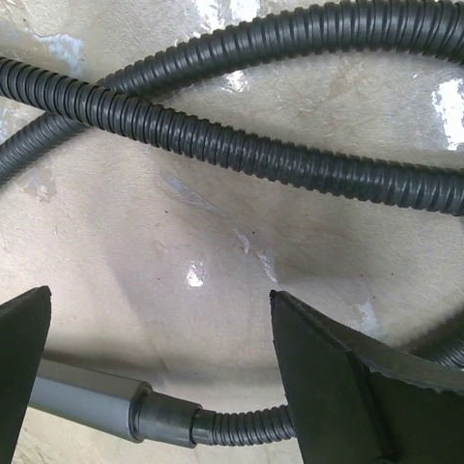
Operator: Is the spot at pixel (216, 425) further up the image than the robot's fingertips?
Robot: No.
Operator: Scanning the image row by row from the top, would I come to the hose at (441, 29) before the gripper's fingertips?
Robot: Yes.
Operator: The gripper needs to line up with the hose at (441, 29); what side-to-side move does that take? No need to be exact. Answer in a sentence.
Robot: In the left-right direction, the hose at (441, 29) is displaced from the claw by 8 centimetres to the right.
